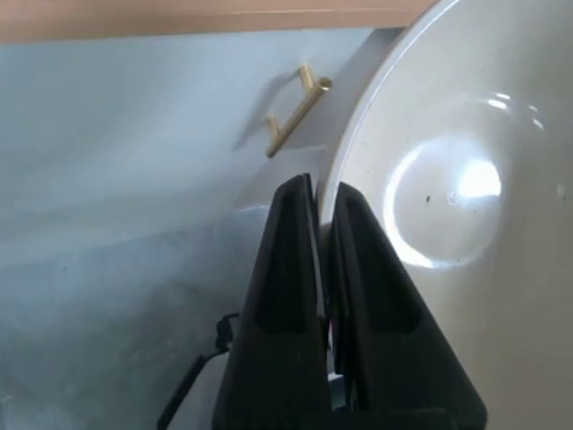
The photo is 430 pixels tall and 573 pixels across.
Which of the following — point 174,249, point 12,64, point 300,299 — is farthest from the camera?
point 174,249

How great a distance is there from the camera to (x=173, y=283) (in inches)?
37.47

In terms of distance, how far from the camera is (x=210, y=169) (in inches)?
20.73

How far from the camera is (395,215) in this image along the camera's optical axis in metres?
0.18

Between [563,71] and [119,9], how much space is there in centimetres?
18.3

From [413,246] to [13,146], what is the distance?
0.28 meters

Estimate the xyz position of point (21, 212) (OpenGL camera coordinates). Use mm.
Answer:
(-282, 2, -490)

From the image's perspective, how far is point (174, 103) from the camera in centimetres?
33.0

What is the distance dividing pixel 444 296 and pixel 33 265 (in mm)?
867

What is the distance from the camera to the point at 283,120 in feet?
1.41

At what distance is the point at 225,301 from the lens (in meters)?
0.99

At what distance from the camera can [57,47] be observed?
22.8cm

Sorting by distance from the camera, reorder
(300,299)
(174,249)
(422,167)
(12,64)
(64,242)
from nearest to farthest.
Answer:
1. (300,299)
2. (422,167)
3. (12,64)
4. (64,242)
5. (174,249)

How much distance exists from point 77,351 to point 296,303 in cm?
91.1

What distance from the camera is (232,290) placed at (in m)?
1.00

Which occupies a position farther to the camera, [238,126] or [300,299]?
[238,126]

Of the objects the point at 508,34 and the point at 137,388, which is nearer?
the point at 508,34

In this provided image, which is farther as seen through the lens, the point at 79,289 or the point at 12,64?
the point at 79,289

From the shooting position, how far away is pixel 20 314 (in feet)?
2.77

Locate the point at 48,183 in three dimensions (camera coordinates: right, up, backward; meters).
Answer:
(-0.218, 0.029, -0.421)

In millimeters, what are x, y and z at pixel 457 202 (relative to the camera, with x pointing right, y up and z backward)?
(69, 5, -186)

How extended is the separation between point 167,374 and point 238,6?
33.12 inches

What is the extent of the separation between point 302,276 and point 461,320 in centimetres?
11.9
